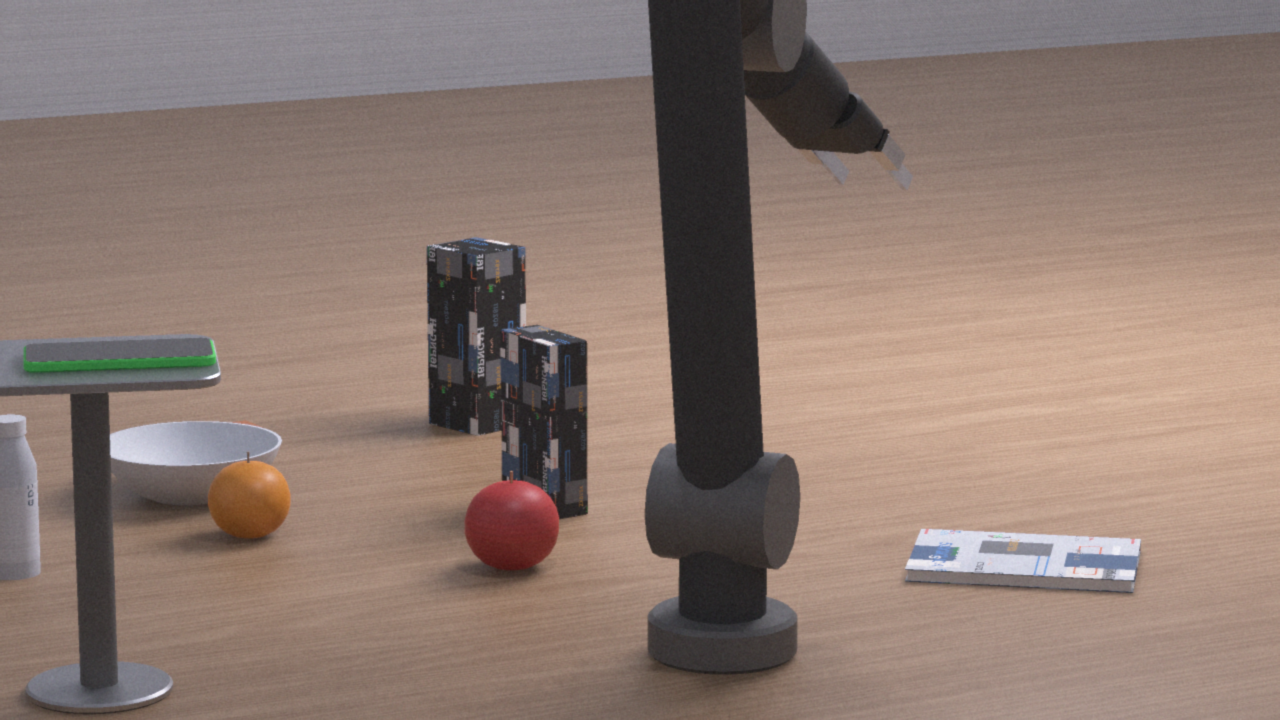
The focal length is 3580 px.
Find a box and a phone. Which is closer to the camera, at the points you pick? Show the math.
Box: pixel (470, 328), depth ≈ 357.7 cm
Phone: pixel (118, 355), depth ≈ 270.1 cm
Depths: 270.1 < 357.7
Closer to the camera: phone
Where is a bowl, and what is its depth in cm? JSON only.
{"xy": [185, 457], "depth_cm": 342.8}
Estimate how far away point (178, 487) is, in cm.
329.3
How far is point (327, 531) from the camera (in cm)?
324.3
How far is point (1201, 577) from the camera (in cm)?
309.7
